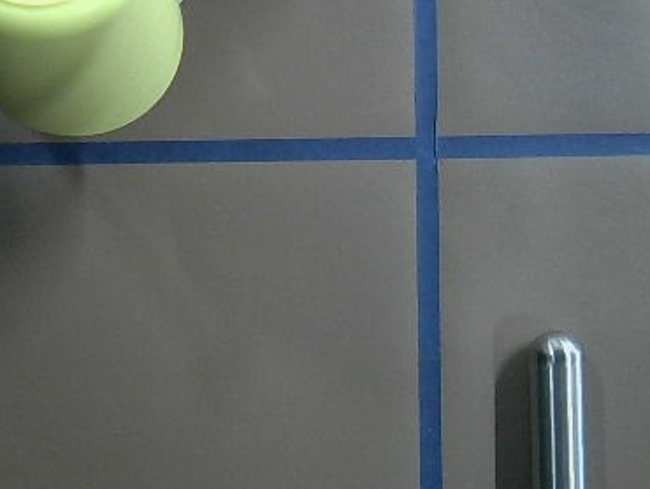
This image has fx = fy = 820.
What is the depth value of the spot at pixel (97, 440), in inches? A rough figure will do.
Roughly 14 in.
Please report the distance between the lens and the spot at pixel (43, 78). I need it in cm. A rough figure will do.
Roughly 24 cm.
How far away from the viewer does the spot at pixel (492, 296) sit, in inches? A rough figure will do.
Estimated at 14 in.
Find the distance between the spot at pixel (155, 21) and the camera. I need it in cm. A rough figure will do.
Looks like 25 cm.
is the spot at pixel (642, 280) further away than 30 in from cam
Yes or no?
No
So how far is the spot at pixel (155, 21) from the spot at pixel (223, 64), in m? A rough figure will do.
0.12 m
